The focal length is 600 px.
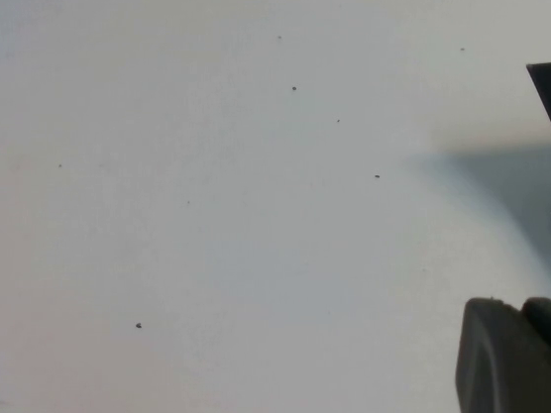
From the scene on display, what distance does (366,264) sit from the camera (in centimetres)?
32.8

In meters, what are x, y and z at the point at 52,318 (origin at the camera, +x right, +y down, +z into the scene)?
(-0.121, 0.061, 0.327)

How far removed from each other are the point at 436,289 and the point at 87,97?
13.00 inches

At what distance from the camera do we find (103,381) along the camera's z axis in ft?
0.96

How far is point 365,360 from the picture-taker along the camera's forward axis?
28.4 centimetres

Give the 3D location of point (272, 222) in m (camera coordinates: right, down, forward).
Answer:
(-0.002, 0.010, 0.362)

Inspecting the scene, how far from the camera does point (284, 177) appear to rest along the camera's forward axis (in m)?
0.39

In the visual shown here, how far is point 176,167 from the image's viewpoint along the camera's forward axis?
0.41 metres

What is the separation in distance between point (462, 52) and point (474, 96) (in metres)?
0.06

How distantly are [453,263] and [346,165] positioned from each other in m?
0.10

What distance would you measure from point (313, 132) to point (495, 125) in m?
0.12

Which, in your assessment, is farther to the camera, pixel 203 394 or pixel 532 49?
pixel 532 49

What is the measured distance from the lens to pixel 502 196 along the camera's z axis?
355 mm

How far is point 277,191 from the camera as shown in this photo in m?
0.38

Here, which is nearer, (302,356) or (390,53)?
(302,356)

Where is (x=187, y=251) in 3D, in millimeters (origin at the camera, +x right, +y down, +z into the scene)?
(-52, 26, 352)

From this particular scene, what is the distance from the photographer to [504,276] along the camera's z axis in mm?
311

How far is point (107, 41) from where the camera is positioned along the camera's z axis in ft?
1.88

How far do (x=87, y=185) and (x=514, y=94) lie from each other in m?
0.30

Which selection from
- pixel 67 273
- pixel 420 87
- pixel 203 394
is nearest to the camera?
pixel 203 394

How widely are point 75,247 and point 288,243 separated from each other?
131mm

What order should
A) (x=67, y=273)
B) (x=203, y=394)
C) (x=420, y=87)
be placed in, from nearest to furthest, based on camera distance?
(x=203, y=394), (x=67, y=273), (x=420, y=87)
